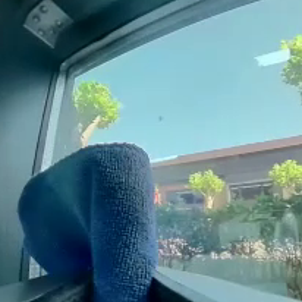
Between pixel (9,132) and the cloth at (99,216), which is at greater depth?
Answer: pixel (9,132)
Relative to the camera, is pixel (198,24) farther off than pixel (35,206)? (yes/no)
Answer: yes
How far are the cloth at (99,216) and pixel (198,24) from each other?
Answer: 7 inches
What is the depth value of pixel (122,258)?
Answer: 3 inches
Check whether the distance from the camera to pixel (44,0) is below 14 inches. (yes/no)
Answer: yes
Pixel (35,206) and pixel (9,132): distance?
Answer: 4 inches
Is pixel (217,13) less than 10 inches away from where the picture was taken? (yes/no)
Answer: yes
